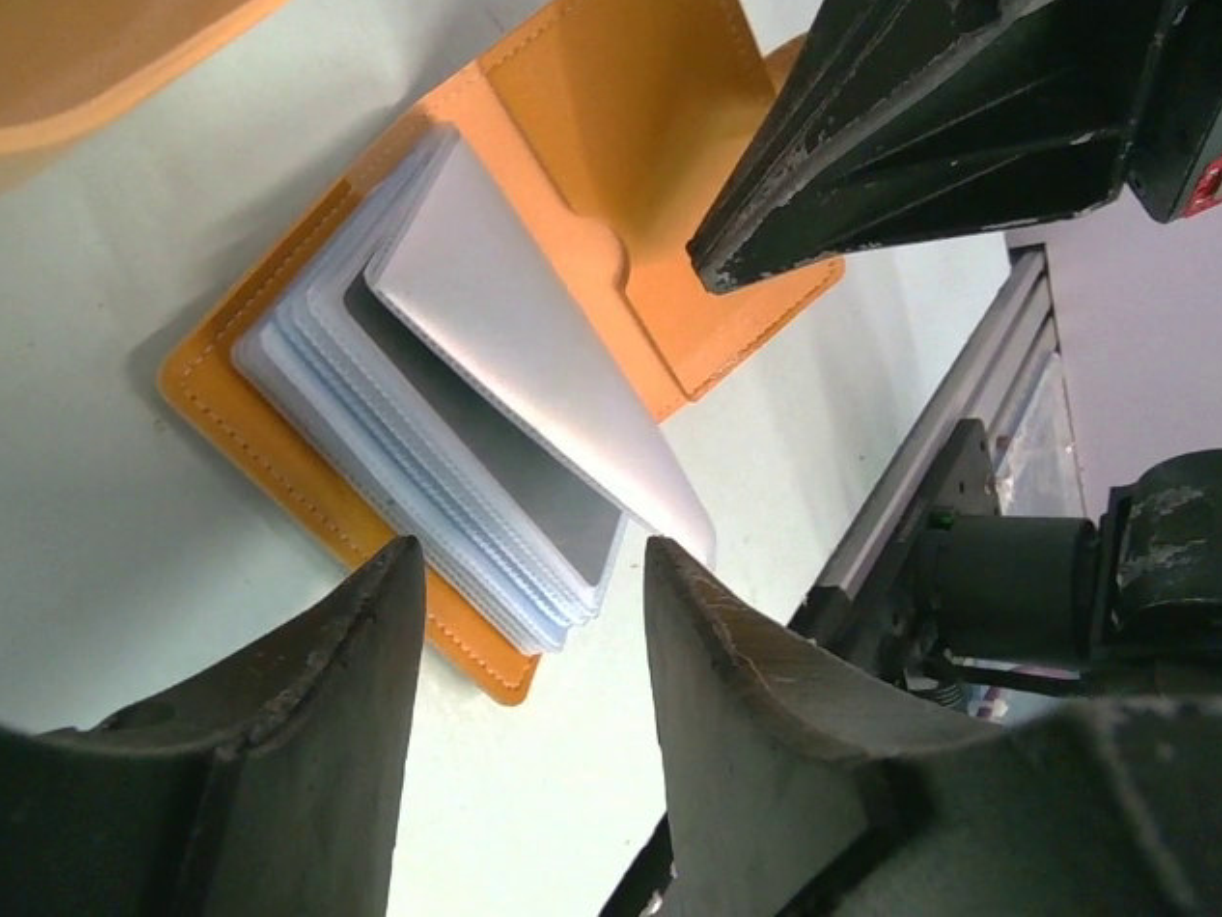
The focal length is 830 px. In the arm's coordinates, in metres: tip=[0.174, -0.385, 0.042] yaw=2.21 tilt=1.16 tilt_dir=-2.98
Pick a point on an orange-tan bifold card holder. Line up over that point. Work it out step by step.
Orange-tan bifold card holder: pixel (556, 163)
Where the gripper would land: (464, 552)
Error right in the picture ~ 0.027 m
Error up in the picture ~ 0.087 m
Picture right, in the arm's axes = (cos(yaw), sin(yaw)) = (cos(2.21), sin(2.21)) = (-0.597, 0.803)
Picture up, in the arm's axes = (-sin(yaw), cos(yaw)) = (-0.803, -0.597)
Move = error right * picture right + error up * picture up = 0.027 * (-0.597, 0.803) + 0.087 * (-0.803, -0.597) = (-0.086, -0.030) m
Target = tip + move = (0.174, -0.385) + (-0.086, -0.030) = (0.088, -0.415) m
Distance to move = sqrt((-0.086)**2 + (-0.030)**2) = 0.091 m
Lined up already (within 0.02 m)? 0.091 >= 0.02, so no
